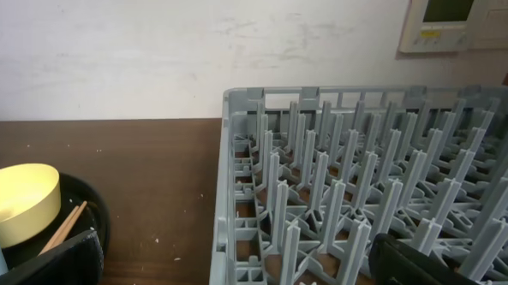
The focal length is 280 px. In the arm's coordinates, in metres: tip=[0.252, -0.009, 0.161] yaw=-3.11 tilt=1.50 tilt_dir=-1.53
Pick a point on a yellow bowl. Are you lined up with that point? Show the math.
Yellow bowl: pixel (11, 201)
Spot straight below the gripper: below the image
Gap right in the image ≈ -0.298 m
Gap up in the image ≈ 0.215 m
Image right, in the arm's axes = (cos(yaw), sin(yaw)) = (cos(-3.11), sin(-3.11)) = (-1.000, -0.032)
Image up, in the arm's axes = (-sin(yaw), cos(yaw)) = (0.032, -1.000)
Move = gap right × image right + gap up × image up = -0.298 × (-1.000, -0.032) + 0.215 × (0.032, -1.000) = (0.305, -0.205) m
Target = tip + move = (0.252, -0.009) + (0.305, -0.205) = (0.557, -0.214) m
Distance to move = √(0.305² + (-0.205)²) = 0.367 m
Lined up (within 0.02 m)? 0.367 ≥ 0.02, so no
